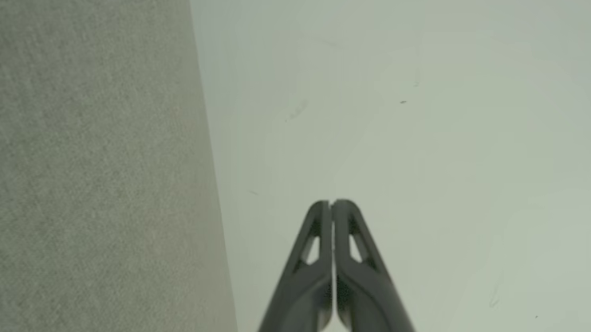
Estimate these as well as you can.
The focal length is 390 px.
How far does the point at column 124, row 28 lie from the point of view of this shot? 21.4 centimeters
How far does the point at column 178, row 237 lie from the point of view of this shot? 29.5 centimeters
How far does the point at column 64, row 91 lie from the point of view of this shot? 16.9 centimeters
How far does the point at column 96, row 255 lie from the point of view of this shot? 19.5 centimeters
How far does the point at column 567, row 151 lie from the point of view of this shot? 50.6 centimeters
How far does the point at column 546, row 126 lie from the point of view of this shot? 49.5 centimeters
